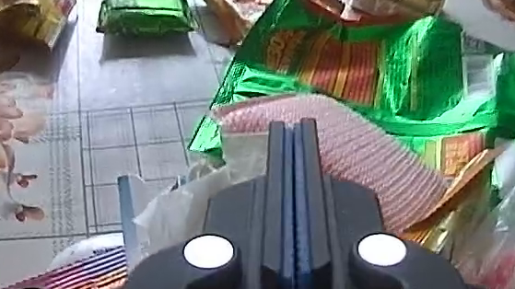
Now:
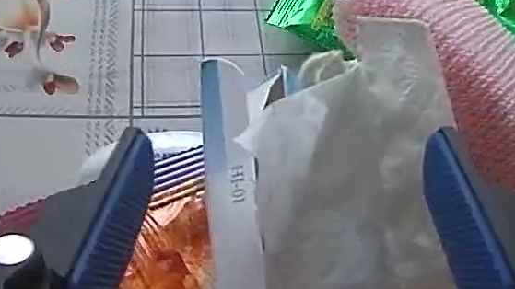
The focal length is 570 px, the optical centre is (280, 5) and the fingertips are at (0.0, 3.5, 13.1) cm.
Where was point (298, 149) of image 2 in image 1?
[173, 225]
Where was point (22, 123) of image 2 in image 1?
[1, 245]
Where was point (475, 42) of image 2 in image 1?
[337, 141]
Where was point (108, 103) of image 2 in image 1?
[68, 225]
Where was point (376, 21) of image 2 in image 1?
[233, 136]
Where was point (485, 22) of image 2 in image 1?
[351, 124]
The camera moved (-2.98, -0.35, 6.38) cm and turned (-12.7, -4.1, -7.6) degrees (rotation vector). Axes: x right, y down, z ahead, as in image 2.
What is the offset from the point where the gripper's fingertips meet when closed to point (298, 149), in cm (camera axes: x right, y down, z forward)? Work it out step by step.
Match in image 1: (173, 225)
Lens distortion: too large to triangulate
Depth by eye ≈ 12.0 cm
Right of the camera = (x - centre x) × depth / focal length = (298 - 280) × 12.0 / 570 = 0.4 cm
Down from the camera = (y - centre y) × depth / focal length = (149 - 5) × 12.0 / 570 = 3.0 cm
Offset = (right, down, depth) - fingertips = (0.4, 3.0, 12.0) - (0.0, 3.5, 13.1) = (0.4, -0.5, -1.1) cm
Between the fingers? yes
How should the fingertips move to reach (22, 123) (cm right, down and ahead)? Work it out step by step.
Match in image 1: (1, 245)
Lens distortion: too large to triangulate
Depth by eye ≈ 23.4 cm
Right of the camera ≈ -11.6 cm
Down from the camera ≈ 5.3 cm
Offset = (right, down, depth) - fingertips = (-11.6, 5.3, 23.4) - (0.0, 3.5, 13.1) = (-11.6, 1.8, 10.3) cm
Between the fingers? no
